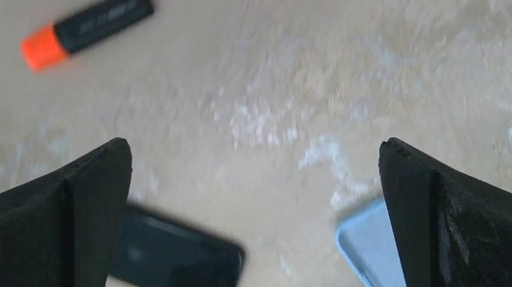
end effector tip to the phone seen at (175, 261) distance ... 9.0 in
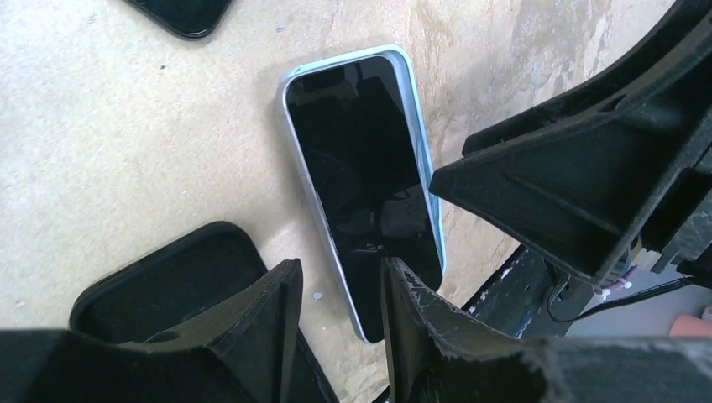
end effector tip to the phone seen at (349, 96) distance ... 3.3 in
